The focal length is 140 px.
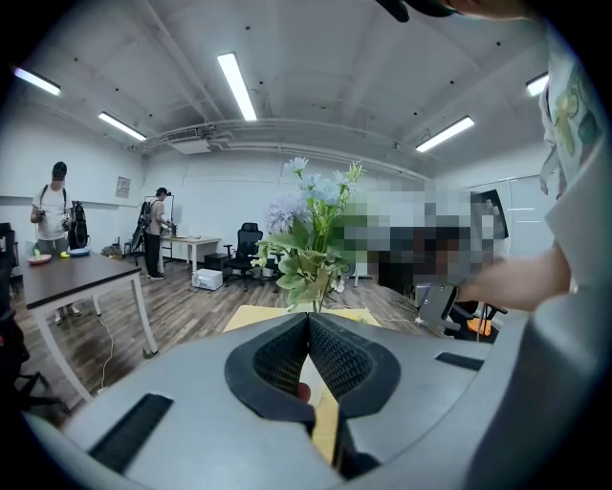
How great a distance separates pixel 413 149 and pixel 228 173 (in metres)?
5.154

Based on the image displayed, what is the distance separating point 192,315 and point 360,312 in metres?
2.029

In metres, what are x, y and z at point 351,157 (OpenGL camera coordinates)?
(1.025, 1.945, -2.949)

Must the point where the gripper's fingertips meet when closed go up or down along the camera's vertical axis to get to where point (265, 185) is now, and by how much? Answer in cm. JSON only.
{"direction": "up", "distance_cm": 152.7}

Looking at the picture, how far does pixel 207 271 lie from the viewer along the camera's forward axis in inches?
93.56

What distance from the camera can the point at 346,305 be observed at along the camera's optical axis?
2351 mm

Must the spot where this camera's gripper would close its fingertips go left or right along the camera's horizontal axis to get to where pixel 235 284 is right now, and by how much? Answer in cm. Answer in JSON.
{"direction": "left", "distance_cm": 138.9}

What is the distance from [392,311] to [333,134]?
166.98 inches

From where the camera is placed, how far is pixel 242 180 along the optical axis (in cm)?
344.4

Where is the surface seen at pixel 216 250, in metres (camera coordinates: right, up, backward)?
(-2.385, -0.204, -3.486)

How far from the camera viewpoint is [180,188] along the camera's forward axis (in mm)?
3324

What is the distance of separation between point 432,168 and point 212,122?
577.0 cm

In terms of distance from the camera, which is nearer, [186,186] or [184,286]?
[184,286]

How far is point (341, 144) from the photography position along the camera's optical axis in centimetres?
330.4

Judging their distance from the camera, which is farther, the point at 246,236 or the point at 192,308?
the point at 246,236

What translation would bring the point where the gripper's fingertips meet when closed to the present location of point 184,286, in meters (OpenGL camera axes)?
(-2.251, -0.755, -2.021)

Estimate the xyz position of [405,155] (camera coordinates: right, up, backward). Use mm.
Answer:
(2957, 2595, -3426)

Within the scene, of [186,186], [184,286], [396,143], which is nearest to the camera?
[184,286]

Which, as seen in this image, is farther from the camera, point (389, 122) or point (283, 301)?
point (389, 122)

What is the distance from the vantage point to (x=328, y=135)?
3232 millimetres

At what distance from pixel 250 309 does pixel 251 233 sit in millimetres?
2523

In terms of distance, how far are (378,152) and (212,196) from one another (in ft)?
15.363

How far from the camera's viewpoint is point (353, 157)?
2.925 metres

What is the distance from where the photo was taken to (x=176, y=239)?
2.400 meters

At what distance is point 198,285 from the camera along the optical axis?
2.159m

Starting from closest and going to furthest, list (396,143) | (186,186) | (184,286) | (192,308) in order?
(192,308)
(184,286)
(396,143)
(186,186)

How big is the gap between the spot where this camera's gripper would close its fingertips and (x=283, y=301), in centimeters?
231.2
